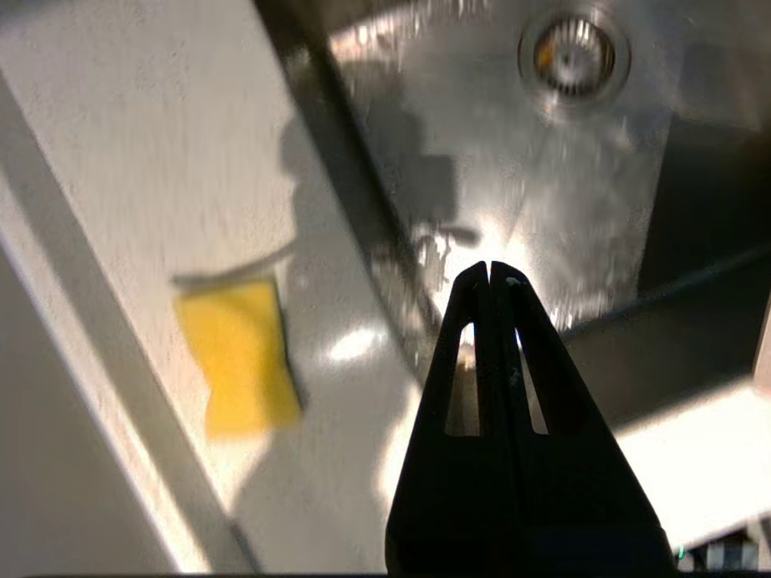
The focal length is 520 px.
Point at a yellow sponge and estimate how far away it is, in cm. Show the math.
Pixel: (242, 354)
Edges: (223, 283), (254, 436)
Span in the image = √((254 − 223)² + (436 − 283)²) = 156 px
Actual span ≈ 10.1 cm
Distance = focal length × actual span ÷ span in the image = 520 × 10.1 ÷ 156 = 33.7 cm
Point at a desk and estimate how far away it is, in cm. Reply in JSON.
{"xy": [135, 144], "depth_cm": 31.9}
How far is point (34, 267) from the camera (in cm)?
30.1
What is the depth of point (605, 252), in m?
0.550
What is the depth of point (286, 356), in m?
0.339
